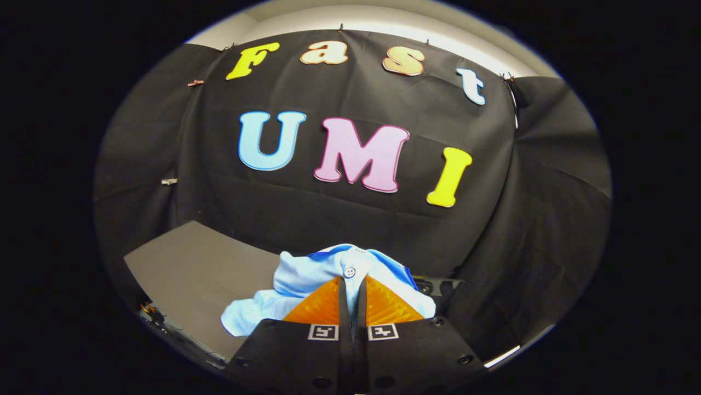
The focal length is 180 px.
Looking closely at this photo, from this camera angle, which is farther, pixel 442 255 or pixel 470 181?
pixel 442 255

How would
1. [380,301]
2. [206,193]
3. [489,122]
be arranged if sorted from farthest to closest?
[206,193] > [489,122] > [380,301]

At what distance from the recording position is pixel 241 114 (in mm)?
631

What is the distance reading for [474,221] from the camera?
2.561ft

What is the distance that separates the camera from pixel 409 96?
614 mm

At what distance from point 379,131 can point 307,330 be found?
744 mm

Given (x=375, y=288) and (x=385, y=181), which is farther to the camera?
(x=385, y=181)

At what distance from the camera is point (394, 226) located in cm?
79.7

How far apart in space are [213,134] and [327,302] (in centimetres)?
104.2

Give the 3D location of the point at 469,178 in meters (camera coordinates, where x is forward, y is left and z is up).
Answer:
(0.716, -0.545, 0.143)

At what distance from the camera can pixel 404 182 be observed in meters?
0.73

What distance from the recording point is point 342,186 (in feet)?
2.45

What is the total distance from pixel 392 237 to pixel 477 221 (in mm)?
474

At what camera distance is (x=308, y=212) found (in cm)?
78.5

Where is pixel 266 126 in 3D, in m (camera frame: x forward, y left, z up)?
(0.660, 0.388, 0.400)

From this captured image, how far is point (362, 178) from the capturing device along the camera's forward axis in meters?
0.73

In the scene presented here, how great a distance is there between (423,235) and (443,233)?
0.11 meters

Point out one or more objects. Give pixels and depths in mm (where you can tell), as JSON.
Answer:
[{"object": "light blue garment", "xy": [306, 282]}, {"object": "small white button", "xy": [349, 271]}, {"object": "black cloth wall", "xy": [350, 208], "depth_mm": 776}, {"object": "grey table", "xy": [196, 263]}]
